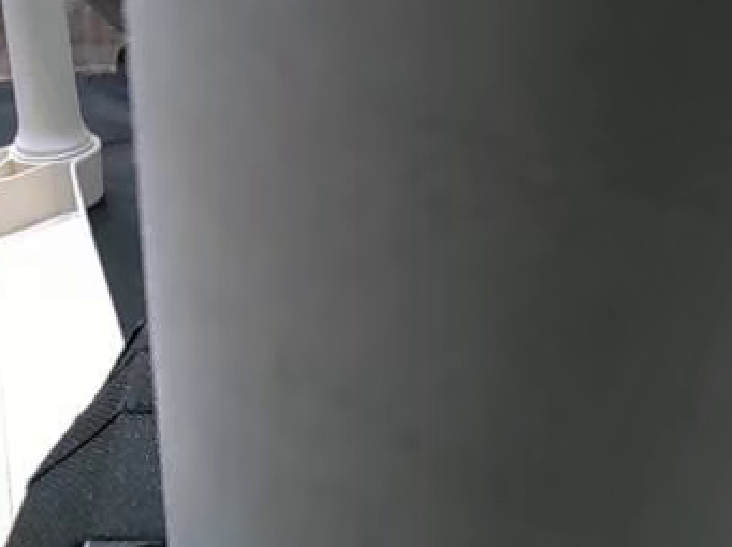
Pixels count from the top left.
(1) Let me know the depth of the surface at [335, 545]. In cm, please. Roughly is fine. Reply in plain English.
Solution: The depth is 6 centimeters.
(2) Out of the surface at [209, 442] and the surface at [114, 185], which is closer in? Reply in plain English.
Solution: Looks like the surface at [209, 442].
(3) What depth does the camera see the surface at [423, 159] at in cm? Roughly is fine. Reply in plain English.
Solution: 4 centimeters from the camera.
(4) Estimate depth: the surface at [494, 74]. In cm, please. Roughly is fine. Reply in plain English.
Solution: The depth is 4 centimeters.
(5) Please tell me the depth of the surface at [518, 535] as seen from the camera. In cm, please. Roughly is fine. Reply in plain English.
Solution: Around 5 centimeters.
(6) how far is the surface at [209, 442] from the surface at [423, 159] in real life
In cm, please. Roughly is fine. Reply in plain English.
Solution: Straight line: 3 centimeters.
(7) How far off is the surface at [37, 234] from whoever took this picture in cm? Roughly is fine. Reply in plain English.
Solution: Roughly 45 centimeters.
